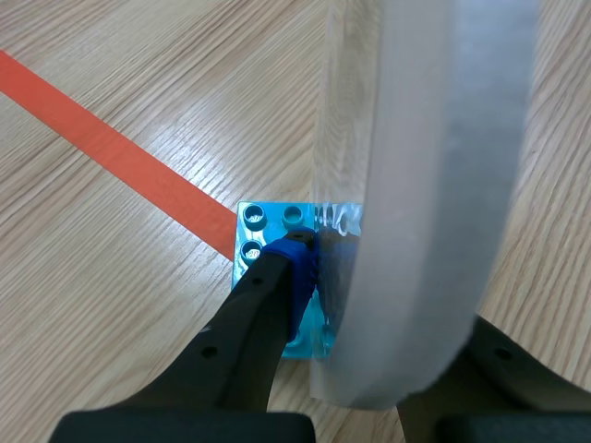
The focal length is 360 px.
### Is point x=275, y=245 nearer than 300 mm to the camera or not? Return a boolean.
True

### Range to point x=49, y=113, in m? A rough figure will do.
Approx. 0.20 m.

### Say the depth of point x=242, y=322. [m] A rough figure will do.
Approx. 0.10 m.

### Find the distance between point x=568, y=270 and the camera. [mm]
Approx. 178 mm.

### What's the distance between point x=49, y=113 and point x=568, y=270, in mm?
Approx. 286 mm.

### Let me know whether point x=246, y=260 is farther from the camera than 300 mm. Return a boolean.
False

